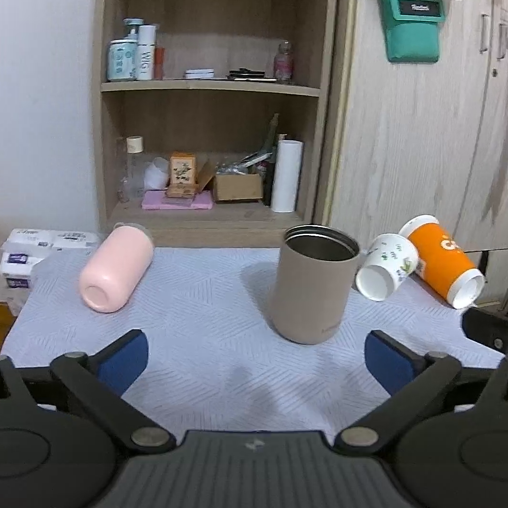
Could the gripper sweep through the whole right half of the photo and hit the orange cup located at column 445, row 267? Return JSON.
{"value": "yes"}
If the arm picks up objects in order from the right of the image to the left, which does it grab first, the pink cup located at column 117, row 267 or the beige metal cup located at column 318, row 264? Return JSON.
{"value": "the beige metal cup"}
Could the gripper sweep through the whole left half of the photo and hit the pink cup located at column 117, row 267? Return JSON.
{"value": "yes"}
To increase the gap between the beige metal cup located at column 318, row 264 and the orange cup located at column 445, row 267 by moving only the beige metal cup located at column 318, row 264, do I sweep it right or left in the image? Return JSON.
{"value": "left"}
